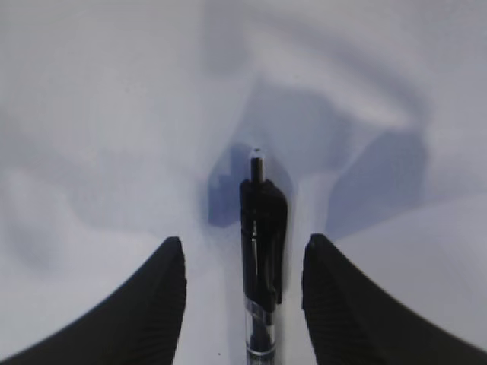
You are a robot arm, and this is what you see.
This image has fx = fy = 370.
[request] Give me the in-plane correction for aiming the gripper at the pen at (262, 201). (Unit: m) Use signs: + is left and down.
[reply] (-0.007, -0.013)
